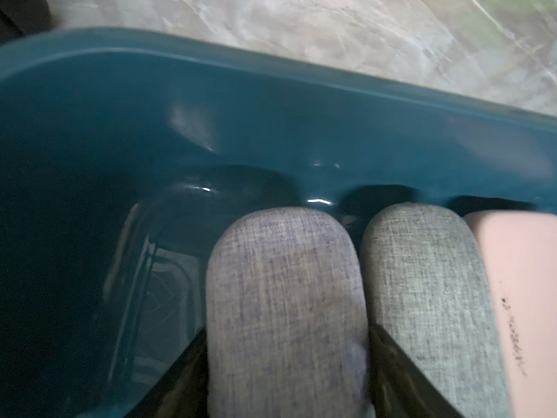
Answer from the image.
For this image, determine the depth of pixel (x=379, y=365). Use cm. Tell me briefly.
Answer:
Pixel (x=379, y=365) appears at a camera distance of 7.9 cm.
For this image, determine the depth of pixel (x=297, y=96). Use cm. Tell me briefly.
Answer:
Pixel (x=297, y=96) appears at a camera distance of 7.8 cm.
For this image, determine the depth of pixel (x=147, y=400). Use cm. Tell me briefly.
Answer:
Pixel (x=147, y=400) appears at a camera distance of 6.4 cm.
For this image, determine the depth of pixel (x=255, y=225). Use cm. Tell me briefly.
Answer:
Pixel (x=255, y=225) appears at a camera distance of 8.9 cm.
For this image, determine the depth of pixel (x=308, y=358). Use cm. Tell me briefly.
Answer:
Pixel (x=308, y=358) appears at a camera distance of 7.5 cm.
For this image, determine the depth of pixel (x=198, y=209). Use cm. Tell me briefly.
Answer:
Pixel (x=198, y=209) appears at a camera distance of 12.2 cm.
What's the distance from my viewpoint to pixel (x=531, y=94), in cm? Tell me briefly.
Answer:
The range from the camera to pixel (x=531, y=94) is 18.7 cm.
